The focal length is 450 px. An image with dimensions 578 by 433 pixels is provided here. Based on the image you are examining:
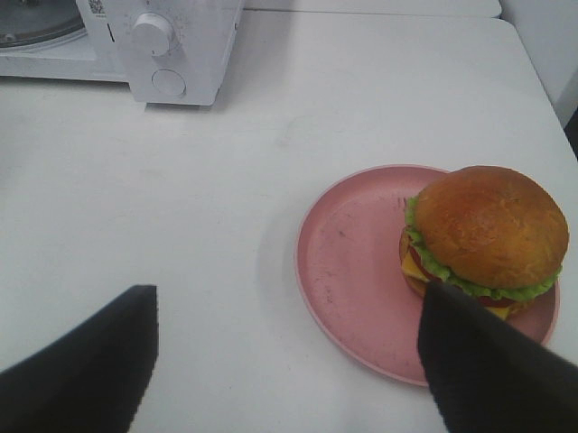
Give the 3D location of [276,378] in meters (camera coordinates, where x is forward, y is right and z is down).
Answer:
(0.341, -0.009, 0.135)

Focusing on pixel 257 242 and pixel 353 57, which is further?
pixel 353 57

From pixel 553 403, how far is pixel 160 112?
1.720 feet

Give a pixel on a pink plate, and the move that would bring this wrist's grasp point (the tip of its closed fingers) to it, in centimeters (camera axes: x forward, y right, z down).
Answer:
(352, 271), offset (27.1, 5.5, 3.2)

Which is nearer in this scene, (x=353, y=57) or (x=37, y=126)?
(x=37, y=126)

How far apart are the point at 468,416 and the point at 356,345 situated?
0.862 feet

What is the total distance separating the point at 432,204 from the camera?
0.332m

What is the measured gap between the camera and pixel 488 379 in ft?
0.285

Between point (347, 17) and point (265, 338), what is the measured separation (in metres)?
0.501

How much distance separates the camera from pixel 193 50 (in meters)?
0.463

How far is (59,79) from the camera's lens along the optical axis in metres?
0.576

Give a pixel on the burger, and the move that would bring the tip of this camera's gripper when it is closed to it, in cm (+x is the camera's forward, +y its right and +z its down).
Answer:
(488, 238), offset (17.5, 12.9, -0.5)

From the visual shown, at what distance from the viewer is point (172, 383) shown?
34.0cm

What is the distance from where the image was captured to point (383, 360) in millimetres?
342

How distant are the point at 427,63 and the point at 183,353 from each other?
1.529 ft

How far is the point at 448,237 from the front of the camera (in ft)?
1.040

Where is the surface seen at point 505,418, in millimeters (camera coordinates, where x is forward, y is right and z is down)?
(80, 38, 39)

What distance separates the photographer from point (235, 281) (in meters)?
0.393

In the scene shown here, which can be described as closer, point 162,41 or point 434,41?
point 162,41
